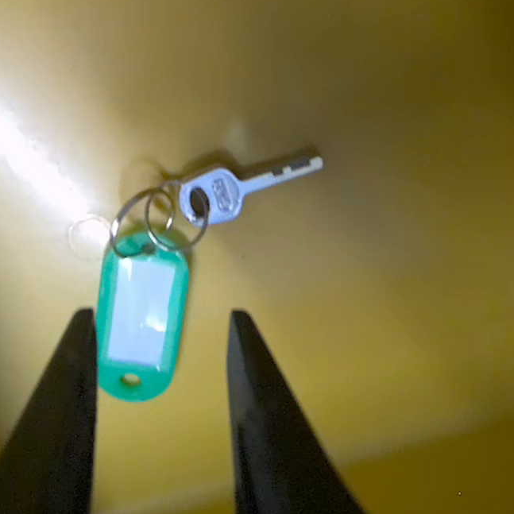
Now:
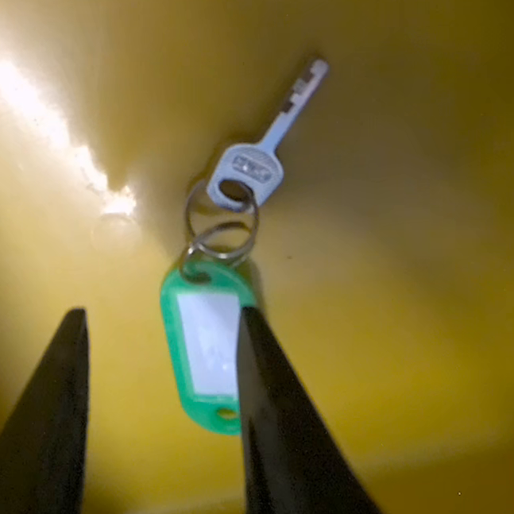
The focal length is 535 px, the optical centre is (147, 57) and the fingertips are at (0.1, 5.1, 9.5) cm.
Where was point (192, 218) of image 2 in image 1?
[150, 212]
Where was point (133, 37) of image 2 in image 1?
[108, 61]
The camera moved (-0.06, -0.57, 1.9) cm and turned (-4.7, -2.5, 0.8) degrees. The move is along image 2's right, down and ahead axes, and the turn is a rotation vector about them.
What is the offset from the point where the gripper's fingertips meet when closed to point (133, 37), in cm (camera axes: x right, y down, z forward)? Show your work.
In image 1: (108, 61)
Lens distortion: small
Without the rotation = (108, 61) rotated by (4.7, 2.5, -0.8) degrees = (131, 17)
Disparity in y = 17 − 37 = -20 px
Pixels from centre = 17 − 57 = -40 px
Depth = (focal length × move down − pixels from centre × move ahead) / disparity = (535 × (-0.57) − (-40) × 1.9) / (-20) = (-304.95 − (-76)) / (-20) = -228.95 / (-20) = 11.4 cm
Right of the camera = (x − centre x) × depth / focal length = (133 − 147) × 11.4 / 535 = -0.3 cm
Down from the camera = (y − centre y) × depth / focal length = (37 − 57) × 11.4 / 535 = -0.4 cm
Offset = (right, down, depth) − fingertips = (-0.3, -0.4, 11.4) − (0.1, 5.1, 9.5) = (-0.4, -5.5, 1.9) cm
Would the fingertips close on that exact spot? no
